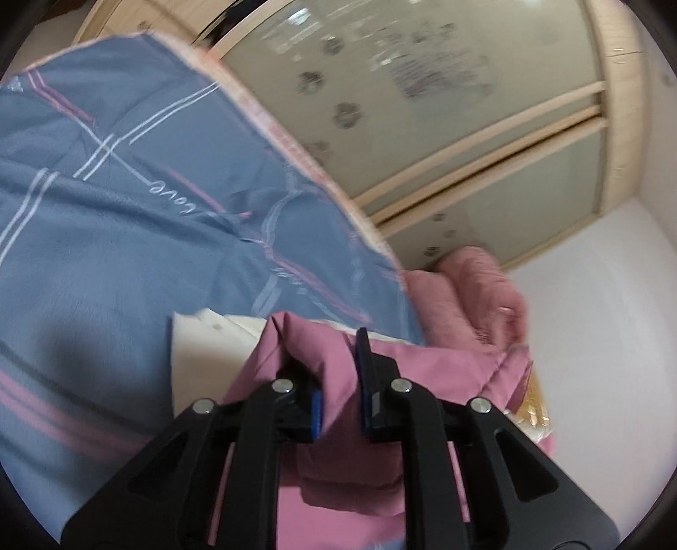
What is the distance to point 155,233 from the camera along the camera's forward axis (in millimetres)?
214

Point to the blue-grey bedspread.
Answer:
[106,237]

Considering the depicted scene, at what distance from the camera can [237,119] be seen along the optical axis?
49.1 centimetres

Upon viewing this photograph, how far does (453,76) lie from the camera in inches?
25.15

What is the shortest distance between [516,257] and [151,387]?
73.92 inches

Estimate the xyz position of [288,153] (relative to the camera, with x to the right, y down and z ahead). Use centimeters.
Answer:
(-14.5, -33.3, 68.6)

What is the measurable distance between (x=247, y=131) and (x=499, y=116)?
91.6 cm

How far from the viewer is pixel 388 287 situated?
93.6cm

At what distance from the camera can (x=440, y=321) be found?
985 mm

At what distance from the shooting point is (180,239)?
24.1 cm

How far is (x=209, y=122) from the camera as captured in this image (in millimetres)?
392

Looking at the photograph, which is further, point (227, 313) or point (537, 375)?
point (537, 375)

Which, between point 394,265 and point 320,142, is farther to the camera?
point 394,265

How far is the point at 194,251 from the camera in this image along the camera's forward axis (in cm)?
25.4

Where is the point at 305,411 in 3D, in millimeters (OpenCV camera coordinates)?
(-10, 44, 71)

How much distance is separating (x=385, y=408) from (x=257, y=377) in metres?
0.050

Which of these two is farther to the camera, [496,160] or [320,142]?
[496,160]

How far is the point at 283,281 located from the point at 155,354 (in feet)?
0.739
